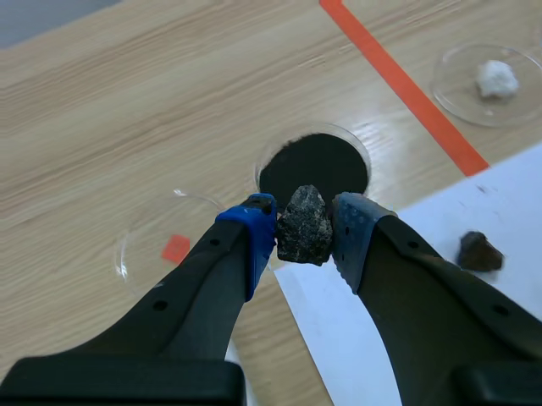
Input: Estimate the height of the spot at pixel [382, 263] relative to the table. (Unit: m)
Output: 0.123 metres
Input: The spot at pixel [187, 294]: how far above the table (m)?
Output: 0.153 metres
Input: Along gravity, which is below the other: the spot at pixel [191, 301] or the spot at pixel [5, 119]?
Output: the spot at pixel [5, 119]
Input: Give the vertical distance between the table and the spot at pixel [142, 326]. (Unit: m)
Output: 0.161 metres
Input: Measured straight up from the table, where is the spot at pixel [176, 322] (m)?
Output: 0.159 metres
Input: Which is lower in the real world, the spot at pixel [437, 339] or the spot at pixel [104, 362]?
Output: the spot at pixel [437, 339]
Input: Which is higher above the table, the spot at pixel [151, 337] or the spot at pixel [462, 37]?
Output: the spot at pixel [151, 337]
